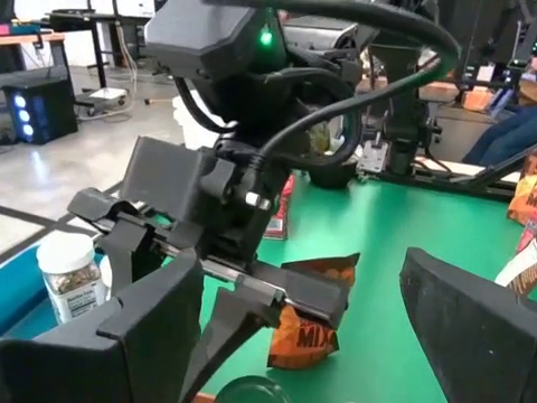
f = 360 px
To grasp the white-lidded spice jar located at [66, 251], the jaws have to slide left.
The white-lidded spice jar located at [66, 251] lies at roughly 13.0 inches from the camera.
